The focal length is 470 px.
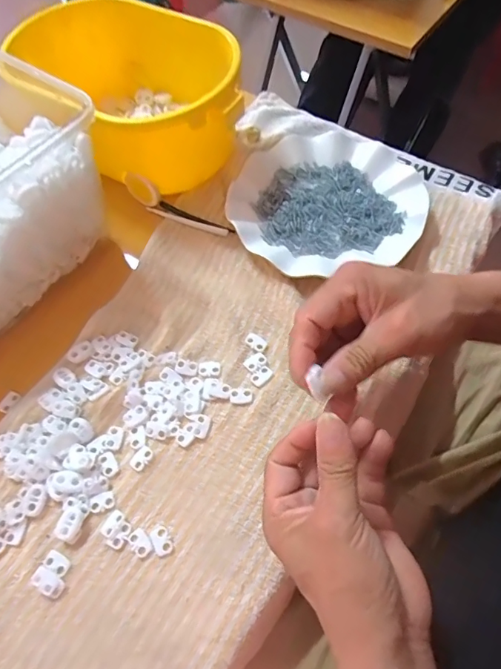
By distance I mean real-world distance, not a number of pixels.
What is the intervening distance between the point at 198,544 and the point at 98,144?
0.345 meters

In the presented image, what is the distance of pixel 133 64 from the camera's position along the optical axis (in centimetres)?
54.1

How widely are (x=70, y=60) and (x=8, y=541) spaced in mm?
490

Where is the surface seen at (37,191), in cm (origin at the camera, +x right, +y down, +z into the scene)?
(-15.9, -10.6, 35.1)

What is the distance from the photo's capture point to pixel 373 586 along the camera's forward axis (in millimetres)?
230

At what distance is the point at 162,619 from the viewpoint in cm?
30.5

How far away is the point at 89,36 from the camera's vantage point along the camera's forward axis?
51.3 centimetres

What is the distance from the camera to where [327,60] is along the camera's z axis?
1044 mm

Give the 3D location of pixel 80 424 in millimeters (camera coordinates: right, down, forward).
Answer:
(-134, 71, 368)

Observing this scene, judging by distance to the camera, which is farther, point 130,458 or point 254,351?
point 254,351

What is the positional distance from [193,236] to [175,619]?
323 mm

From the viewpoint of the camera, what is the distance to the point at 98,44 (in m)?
0.520

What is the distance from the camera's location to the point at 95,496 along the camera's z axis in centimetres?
34.1

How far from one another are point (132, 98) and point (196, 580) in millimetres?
526

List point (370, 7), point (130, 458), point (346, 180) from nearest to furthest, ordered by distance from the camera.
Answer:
point (130, 458)
point (346, 180)
point (370, 7)

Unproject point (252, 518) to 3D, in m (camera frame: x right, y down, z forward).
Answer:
(0.001, 0.132, 0.331)

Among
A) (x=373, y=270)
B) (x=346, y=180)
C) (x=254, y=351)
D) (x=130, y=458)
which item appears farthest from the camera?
(x=346, y=180)

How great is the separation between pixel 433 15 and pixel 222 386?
0.636m

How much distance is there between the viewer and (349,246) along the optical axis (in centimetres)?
44.1

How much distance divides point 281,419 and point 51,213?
24.4 centimetres

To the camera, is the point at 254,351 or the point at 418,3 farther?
the point at 418,3

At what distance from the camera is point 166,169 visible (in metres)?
0.443

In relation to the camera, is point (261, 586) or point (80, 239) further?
point (80, 239)
